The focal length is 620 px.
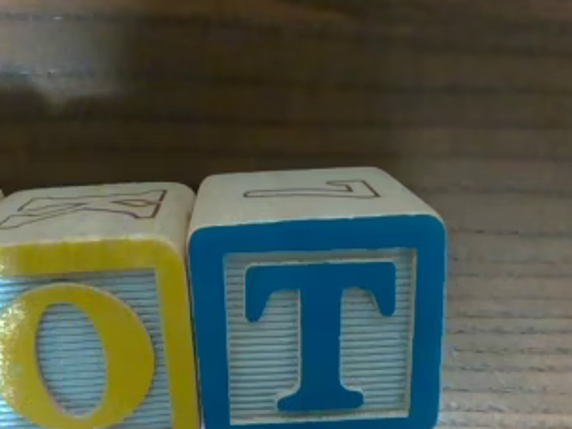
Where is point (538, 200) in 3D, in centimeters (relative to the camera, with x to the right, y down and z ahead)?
(4.2, -0.2, 10.3)

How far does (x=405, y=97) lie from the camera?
0.319 feet

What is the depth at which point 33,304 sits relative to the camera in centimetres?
6.9

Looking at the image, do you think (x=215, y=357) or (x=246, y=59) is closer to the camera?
(x=215, y=357)

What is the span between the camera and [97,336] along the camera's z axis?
7.1 cm

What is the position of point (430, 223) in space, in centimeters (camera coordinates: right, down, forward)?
(1.6, 0.1, 7.0)

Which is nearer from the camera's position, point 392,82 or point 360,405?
point 360,405

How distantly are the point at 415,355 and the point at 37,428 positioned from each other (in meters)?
0.047

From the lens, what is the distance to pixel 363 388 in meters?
0.075

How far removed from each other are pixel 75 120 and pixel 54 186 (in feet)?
0.036

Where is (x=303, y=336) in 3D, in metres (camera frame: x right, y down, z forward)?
(0.002, 0.015, 0.073)

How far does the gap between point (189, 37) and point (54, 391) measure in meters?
0.054

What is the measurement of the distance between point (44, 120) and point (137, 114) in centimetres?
1.4

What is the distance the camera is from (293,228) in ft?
0.229

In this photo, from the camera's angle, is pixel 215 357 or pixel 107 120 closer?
pixel 215 357

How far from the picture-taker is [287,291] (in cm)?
7.1

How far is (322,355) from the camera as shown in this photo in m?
0.074

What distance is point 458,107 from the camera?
98mm

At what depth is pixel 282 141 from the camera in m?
0.097

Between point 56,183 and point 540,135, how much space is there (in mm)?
77
